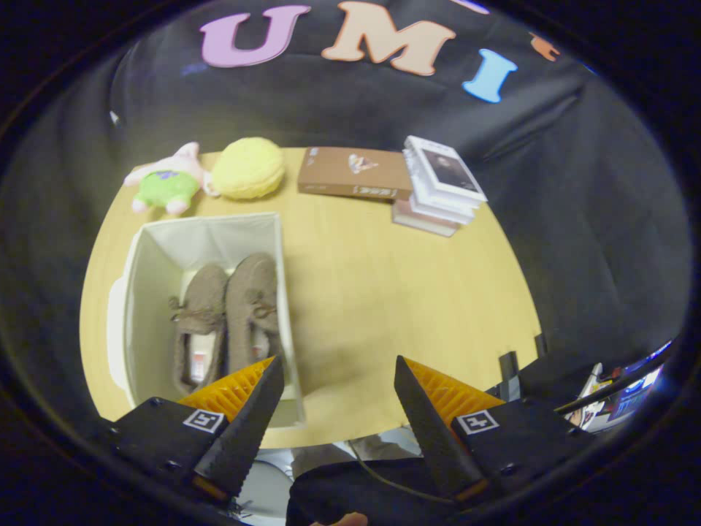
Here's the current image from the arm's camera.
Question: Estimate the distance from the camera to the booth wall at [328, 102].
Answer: 59.5 centimeters

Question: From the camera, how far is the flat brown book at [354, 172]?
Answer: 52.7 centimeters

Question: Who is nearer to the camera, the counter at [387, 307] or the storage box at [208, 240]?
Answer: the storage box

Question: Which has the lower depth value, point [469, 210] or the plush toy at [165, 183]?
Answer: the plush toy at [165, 183]

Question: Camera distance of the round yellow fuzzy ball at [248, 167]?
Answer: 41.0 centimeters

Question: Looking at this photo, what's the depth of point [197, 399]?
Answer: 7.6 centimeters

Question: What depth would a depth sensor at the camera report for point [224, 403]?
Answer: 7.8 centimeters

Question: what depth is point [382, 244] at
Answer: 51.2 centimeters

